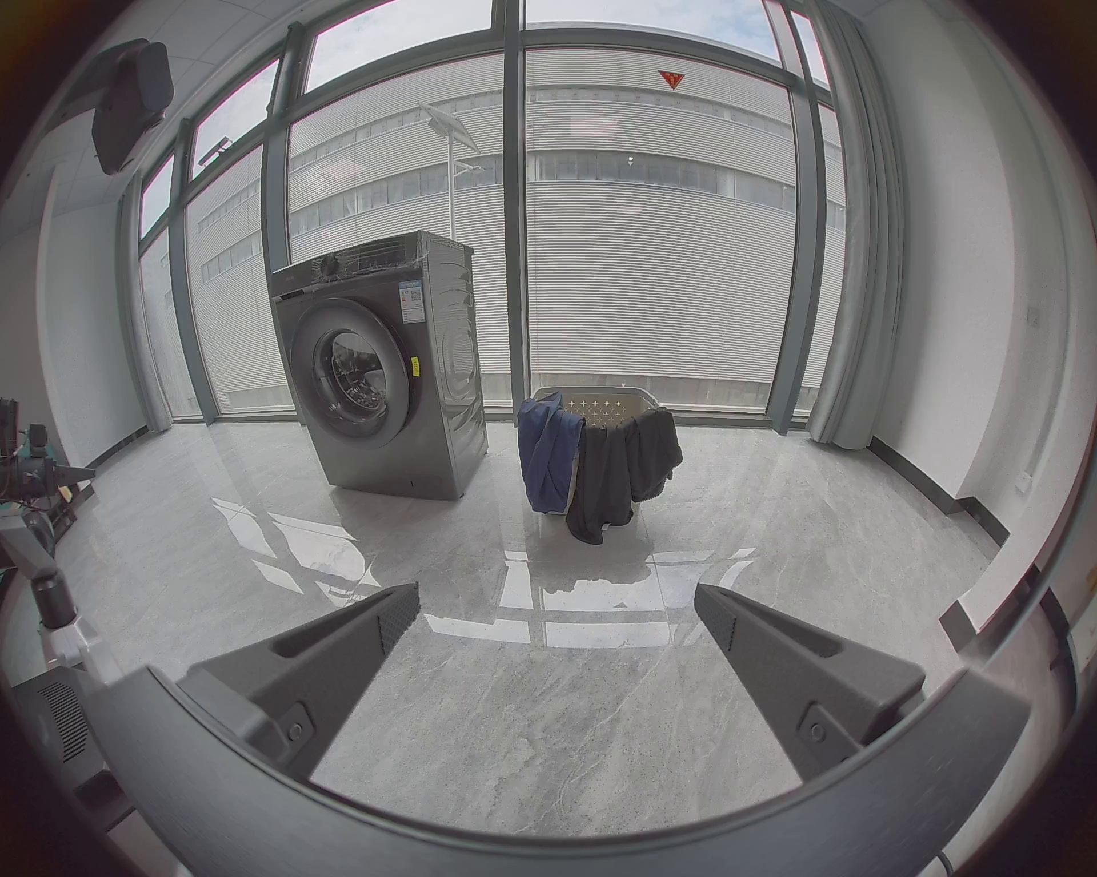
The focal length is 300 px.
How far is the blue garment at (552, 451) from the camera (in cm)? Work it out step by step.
True span ≈ 14.9 cm
Edge pixels: (518, 451), (575, 452)
Span in pixels = sqrt((575 - 518)^2 + (452 - 451)^2) = 57 px
Depth = focal length * true span / span in pixels = 300 * 14.9 / 57 = 78.4 cm
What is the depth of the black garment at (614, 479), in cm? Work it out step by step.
True span ≈ 28.3 cm
Edge pixels: (575, 488), (676, 465)
Span in pixels = sqrt((676 - 575)^2 + (488 - 465)^2) = 104 px
Depth = focal length * true span / span in pixels = 300 * 28.3 / 104 = 81.6 cm
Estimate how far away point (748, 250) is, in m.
1.190
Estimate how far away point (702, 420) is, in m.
1.541
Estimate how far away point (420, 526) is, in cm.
88.8
